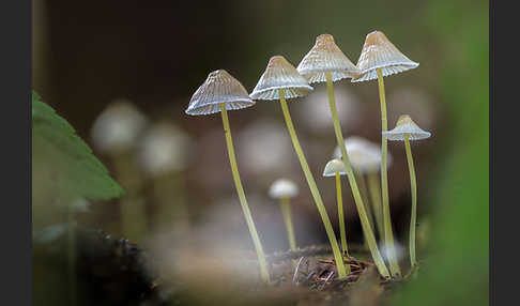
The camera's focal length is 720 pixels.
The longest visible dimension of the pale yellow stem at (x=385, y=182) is 0.065m.
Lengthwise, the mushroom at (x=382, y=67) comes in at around 0.077m.
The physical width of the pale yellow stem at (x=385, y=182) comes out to 0.002m.
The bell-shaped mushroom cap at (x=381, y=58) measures 0.018m across.
